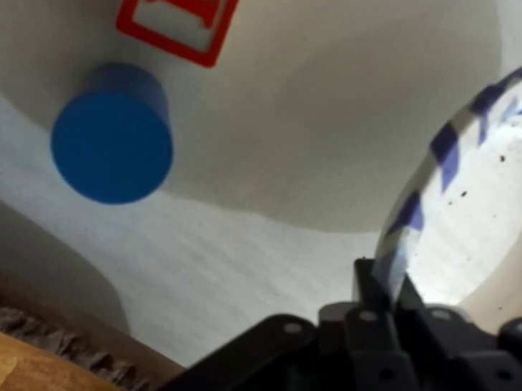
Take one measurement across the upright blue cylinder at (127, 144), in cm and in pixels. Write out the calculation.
Actual span ≈ 3.0 cm
Edges: (72, 98), (165, 176)
Apparent span = √((165 - 72)² + (176 - 98)²) = 121 px
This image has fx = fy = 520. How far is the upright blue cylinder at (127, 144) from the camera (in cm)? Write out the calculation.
Distance = focal length · actual span / apparent span = 520 · 3.0 / 121 = 12.9 cm
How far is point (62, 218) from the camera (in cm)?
19.9
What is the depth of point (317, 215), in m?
0.22
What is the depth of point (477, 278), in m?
0.25
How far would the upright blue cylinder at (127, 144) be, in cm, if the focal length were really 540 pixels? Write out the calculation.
Distance = focal length · actual span / apparent span = 540 · 3.0 / 121 = 13.4 cm
